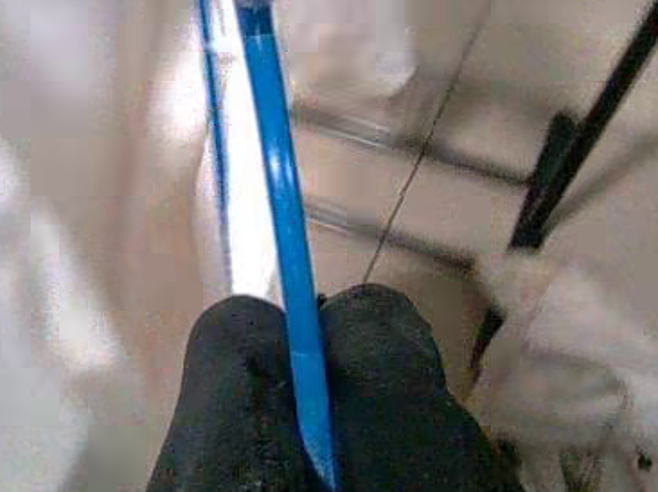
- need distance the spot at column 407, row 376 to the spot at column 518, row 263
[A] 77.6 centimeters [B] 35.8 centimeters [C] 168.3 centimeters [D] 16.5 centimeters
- A
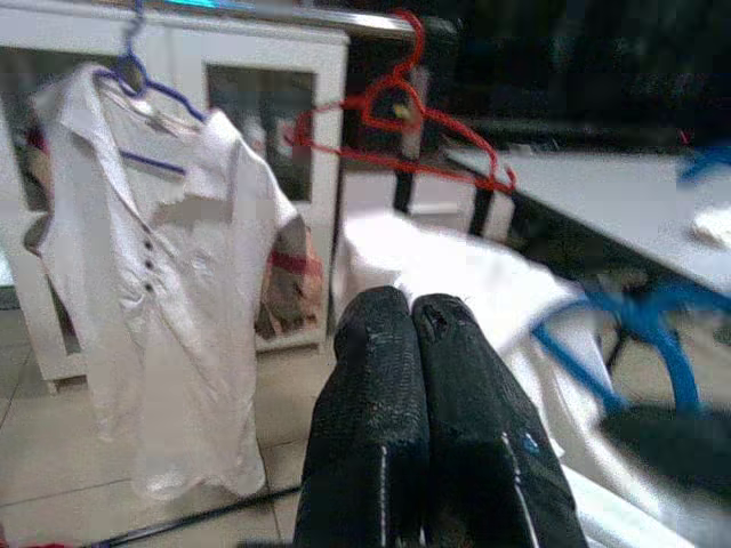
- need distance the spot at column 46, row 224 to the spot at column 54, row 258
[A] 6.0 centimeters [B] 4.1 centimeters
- B
